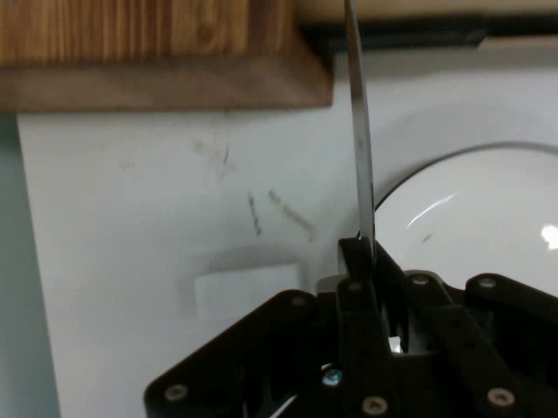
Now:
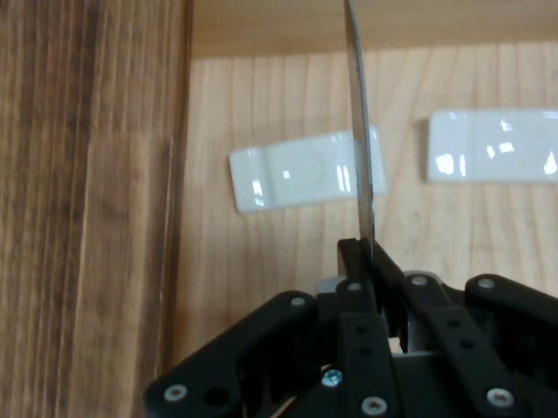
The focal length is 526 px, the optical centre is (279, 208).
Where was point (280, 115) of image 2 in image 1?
out of view
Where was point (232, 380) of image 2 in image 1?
on the gripper
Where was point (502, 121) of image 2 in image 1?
out of view
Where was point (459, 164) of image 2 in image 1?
out of view
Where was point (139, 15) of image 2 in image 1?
out of view
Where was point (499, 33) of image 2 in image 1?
out of view
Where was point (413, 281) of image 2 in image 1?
on the gripper
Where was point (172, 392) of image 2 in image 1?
on the gripper
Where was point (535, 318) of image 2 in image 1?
on the gripper
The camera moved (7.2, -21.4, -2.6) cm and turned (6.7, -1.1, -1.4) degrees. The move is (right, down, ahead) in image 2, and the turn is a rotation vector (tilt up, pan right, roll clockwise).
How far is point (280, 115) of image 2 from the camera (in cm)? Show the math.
Match in image 1: out of view, so can't triangulate
Estimated depth ≈ 37.5 cm
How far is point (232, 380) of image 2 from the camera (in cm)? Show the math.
Match in image 1: it moves with the camera, so can't triangulate
Estimated depth ≈ 10.8 cm
